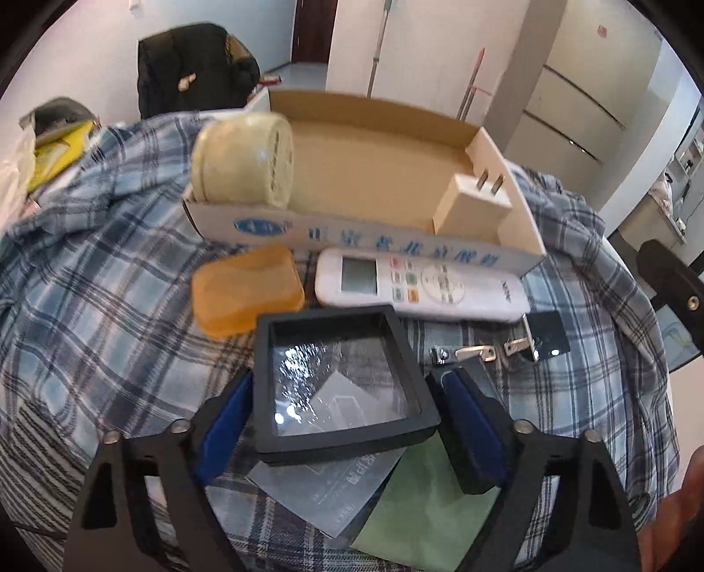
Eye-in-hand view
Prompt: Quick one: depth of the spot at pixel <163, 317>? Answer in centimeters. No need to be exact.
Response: 13 cm

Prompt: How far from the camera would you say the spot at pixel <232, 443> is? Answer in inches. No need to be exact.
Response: 3 in

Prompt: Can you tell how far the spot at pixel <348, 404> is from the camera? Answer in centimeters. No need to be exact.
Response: 11 cm

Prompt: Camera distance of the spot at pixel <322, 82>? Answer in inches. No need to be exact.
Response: 91 in

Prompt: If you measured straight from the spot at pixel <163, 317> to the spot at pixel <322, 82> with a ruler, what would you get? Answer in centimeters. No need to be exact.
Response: 325 cm

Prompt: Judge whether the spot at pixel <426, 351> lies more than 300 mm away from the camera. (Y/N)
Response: N

